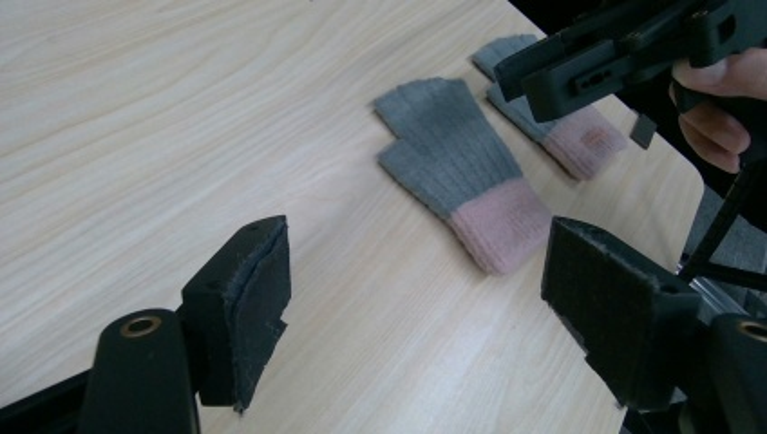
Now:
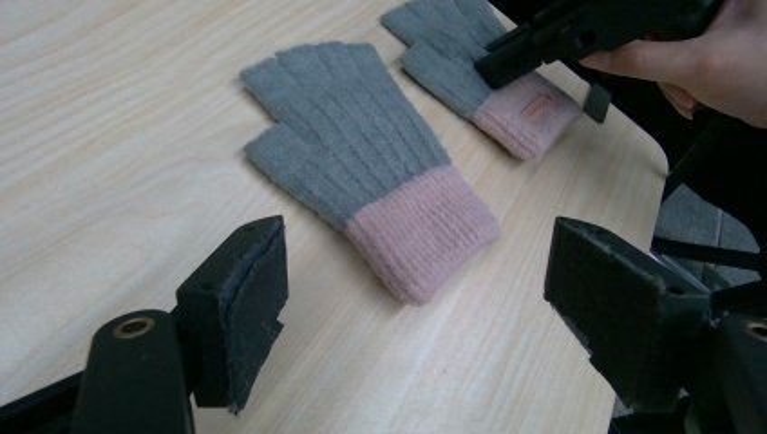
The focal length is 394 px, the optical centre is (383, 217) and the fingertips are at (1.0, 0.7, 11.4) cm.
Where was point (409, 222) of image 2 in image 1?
[494, 217]
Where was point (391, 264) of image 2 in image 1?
[483, 246]
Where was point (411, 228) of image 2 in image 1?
[495, 222]
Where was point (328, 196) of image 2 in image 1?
[437, 194]
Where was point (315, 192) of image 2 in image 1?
[428, 191]
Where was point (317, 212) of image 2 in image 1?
[428, 205]
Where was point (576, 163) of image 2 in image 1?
[621, 182]
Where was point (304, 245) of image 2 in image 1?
[418, 227]
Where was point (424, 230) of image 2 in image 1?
[504, 224]
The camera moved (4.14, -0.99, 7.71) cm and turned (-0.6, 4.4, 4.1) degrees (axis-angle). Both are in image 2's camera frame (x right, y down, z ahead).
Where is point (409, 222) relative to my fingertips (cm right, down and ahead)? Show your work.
In image 1: (494, 217)
Lens distortion: small
Corrected for the turn = (494, 217) rotated by (0.6, -4.4, -4.1) degrees = (462, 206)
Disparity in x = 462 − 409 = 53 px
Pixels from centre = 462 − 383 = 79 px
Depth = (focal length × move right − pixels from centre × move ahead) ÷ disparity = (394 × 4.14 − 79 × 7.71) ÷ 53 = (1631.16 − 609.09) ÷ 53 = 1022.07 ÷ 53 = 19.3 cm
Right of the camera = (x − centre x) × depth ÷ focal length = (409 − 383) × 19.3 ÷ 394 = 1.3 cm
Down from the camera = (y − centre y) × depth ÷ focal length = (222 − 217) × 19.3 ÷ 394 = 0.2 cm
Offset = (right, down, depth) − fingertips = (1.3, 0.2, 19.3) − (1.0, 0.7, 11.4) = (0.3, -0.5, 7.9) cm
Would closing now pinch that exact spot? no
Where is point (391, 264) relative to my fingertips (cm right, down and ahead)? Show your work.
In image 1: (483, 246)
Lens distortion: small
Corrected for the turn = (483, 246) rotated by (0.6, -4.4, -4.1) degrees = (453, 235)
Disparity in x = 453 − 391 = 62 px
Pixels from centre = 453 − 383 = 70 px
Depth = (focal length × move right − pixels from centre × move ahead) ÷ disparity = (394 × 4.14 − 70 × 7.71) ÷ 62 = (1631.16 − 539.7) ÷ 62 = 1091.46 ÷ 62 = 17.6 cm
Right of the camera = (x − centre x) × depth ÷ focal length = (391 − 383) × 17.6 ÷ 394 = 0.4 cm
Down from the camera = (y − centre y) × depth ÷ focal length = (264 − 217) × 17.6 ÷ 394 = 2.1 cm
Offset = (right, down, depth) − fingertips = (0.4, 2.1, 17.6) − (1.0, 0.7, 11.4) = (-0.6, 1.4, 6.2) cm
Would closing now pinch that exact spot? no
